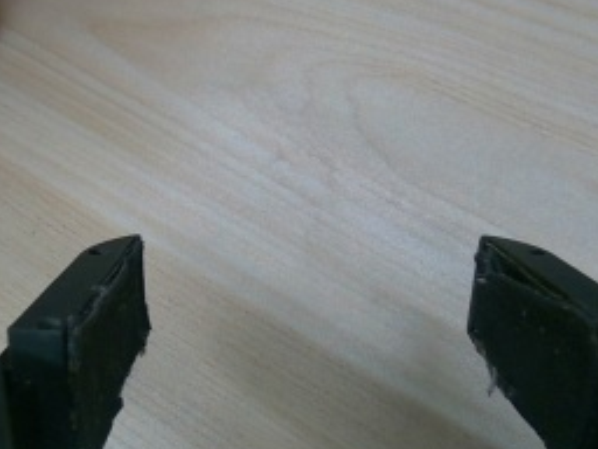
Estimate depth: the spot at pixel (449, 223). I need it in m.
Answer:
0.132 m
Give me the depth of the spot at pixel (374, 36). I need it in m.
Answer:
0.155 m
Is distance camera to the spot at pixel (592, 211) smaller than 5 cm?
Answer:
no
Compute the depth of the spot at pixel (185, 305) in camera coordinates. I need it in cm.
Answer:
12.9 cm
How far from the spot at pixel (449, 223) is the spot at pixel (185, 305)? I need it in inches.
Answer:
2.8 in
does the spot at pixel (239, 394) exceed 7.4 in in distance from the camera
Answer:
no
